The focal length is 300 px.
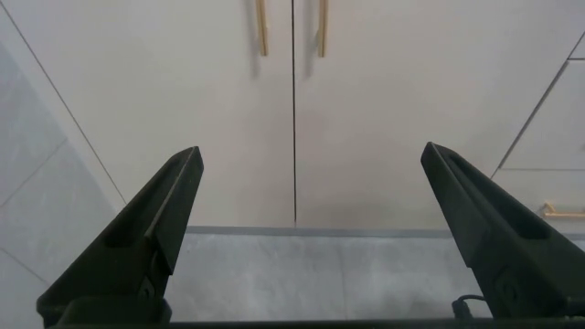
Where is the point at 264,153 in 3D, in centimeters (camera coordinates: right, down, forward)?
(-5.1, -2.5, 56.6)

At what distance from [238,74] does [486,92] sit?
0.40 metres

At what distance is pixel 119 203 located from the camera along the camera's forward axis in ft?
2.27

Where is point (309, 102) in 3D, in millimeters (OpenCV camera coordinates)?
(30, -105, 487)

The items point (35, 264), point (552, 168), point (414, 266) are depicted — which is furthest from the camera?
point (414, 266)

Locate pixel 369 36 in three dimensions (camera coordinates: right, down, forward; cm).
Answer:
(10.9, -18.3, 41.2)

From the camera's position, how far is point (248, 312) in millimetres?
696

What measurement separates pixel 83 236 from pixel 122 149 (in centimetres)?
21.0

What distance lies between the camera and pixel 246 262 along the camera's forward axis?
776 mm

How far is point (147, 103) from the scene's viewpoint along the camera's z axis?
0.50m

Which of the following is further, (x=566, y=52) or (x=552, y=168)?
(x=552, y=168)

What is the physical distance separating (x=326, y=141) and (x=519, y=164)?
0.39 m

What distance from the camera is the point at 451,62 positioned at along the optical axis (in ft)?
1.43

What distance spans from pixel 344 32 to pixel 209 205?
45.8 centimetres

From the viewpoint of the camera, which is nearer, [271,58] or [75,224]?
[271,58]

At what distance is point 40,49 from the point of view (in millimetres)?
442

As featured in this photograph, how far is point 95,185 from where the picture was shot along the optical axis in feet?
2.11

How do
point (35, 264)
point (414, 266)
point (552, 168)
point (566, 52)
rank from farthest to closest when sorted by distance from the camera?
point (414, 266) → point (552, 168) → point (35, 264) → point (566, 52)

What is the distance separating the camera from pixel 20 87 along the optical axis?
0.47 meters

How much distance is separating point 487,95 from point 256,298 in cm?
64.0

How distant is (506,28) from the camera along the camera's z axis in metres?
0.40

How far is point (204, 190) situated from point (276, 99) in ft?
0.91

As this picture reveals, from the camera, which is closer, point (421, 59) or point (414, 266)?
point (421, 59)
